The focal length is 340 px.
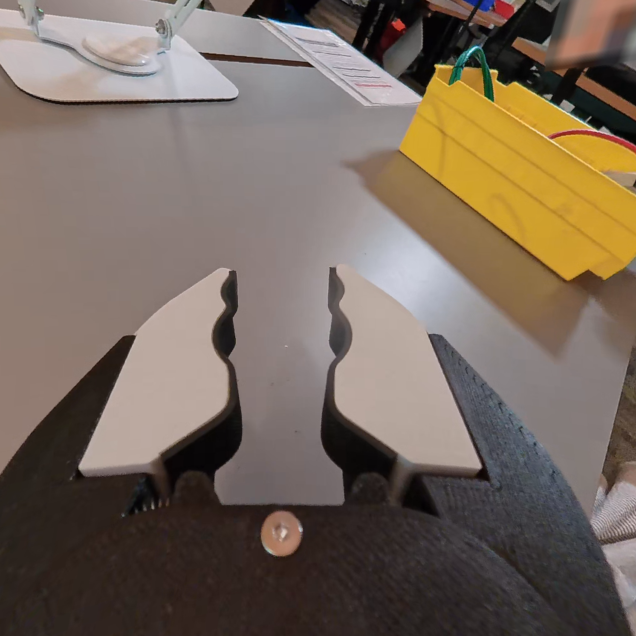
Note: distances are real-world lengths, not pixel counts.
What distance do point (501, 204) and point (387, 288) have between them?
23.4 cm

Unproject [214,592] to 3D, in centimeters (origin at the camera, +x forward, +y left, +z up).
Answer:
(4.5, 1.4, -3.5)

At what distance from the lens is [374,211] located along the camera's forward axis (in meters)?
0.36

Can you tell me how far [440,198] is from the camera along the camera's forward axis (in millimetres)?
436

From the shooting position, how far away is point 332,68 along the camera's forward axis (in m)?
0.58

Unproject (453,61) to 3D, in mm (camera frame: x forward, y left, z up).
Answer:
(3157, -1228, 2380)

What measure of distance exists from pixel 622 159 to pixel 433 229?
0.33 m

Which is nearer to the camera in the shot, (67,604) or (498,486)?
(67,604)

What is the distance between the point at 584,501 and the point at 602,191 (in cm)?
28.6

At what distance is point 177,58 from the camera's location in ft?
1.25

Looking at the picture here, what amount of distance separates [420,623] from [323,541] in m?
0.01

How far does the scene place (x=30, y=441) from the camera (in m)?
0.06

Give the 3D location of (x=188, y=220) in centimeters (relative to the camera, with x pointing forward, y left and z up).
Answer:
(24.6, 9.9, 7.4)

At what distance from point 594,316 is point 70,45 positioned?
0.61 meters

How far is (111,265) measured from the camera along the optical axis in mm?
198

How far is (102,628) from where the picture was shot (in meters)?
0.04

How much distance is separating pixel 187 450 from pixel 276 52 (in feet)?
2.15

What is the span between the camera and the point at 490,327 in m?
0.32

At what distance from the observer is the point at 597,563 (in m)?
0.06
